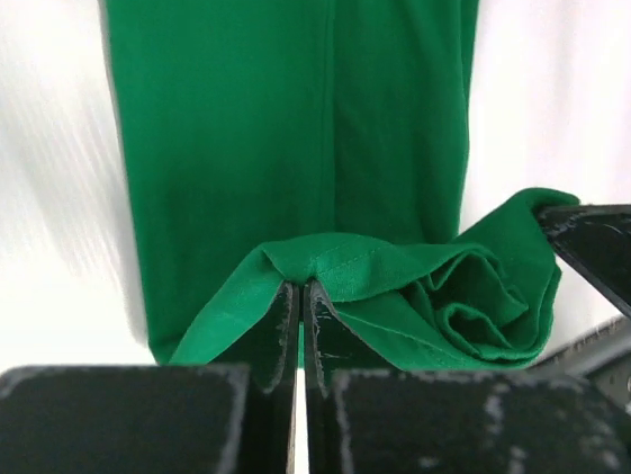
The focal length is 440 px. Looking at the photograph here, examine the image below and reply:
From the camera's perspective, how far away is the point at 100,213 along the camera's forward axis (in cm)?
20.2

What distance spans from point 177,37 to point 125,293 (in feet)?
0.405

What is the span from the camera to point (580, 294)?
39.4cm

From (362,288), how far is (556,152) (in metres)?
0.249

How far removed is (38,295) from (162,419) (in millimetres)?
207

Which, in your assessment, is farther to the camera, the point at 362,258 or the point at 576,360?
the point at 576,360

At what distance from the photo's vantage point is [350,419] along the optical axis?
32 mm

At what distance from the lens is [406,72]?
0.242 m

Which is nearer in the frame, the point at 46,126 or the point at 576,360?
the point at 46,126

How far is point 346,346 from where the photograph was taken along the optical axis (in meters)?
0.090

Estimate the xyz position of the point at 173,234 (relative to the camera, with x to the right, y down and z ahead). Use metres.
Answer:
(-0.069, -0.001, 0.210)

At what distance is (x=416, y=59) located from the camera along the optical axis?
0.242 m

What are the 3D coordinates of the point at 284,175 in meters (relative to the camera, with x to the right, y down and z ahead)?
(-0.017, -0.032, 0.225)

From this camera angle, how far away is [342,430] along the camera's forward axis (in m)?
0.033

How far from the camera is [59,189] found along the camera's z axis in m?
0.192

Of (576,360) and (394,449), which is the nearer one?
(394,449)

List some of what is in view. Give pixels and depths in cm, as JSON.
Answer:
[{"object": "green fabric", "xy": [281, 110], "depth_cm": 21.4}]

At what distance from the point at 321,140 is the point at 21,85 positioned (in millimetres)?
134
